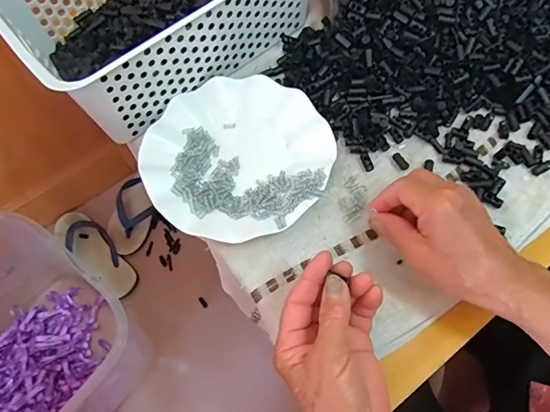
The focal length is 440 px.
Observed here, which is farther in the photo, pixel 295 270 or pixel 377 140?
pixel 377 140

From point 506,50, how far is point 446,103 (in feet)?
0.287

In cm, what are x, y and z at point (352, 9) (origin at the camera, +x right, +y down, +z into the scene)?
(8.1, -20.3, 45.6)

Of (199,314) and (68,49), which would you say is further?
(199,314)

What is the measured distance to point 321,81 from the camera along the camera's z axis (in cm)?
46.4

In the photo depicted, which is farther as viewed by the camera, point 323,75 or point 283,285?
point 323,75

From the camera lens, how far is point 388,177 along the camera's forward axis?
1.430ft

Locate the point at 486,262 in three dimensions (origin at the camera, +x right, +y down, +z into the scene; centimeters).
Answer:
(15.1, 4.1, 31.4)

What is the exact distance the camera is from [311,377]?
305mm

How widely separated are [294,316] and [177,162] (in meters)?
0.202

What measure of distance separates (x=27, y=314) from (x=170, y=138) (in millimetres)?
626

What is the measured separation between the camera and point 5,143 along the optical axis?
2.437 feet

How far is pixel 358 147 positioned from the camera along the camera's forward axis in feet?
1.464

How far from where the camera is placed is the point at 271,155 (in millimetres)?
451

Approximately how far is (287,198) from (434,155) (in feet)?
0.517

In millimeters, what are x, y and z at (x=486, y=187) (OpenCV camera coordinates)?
(201, -18, 419)

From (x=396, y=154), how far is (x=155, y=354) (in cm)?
64.6

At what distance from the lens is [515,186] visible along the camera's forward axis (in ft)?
1.386

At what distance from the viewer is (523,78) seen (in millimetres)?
451

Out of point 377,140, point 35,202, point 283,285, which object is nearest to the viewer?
point 283,285

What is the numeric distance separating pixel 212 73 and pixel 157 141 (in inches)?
3.76

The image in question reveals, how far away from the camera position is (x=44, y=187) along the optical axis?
0.855m

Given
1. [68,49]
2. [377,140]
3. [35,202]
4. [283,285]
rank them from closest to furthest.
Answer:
[283,285]
[377,140]
[68,49]
[35,202]
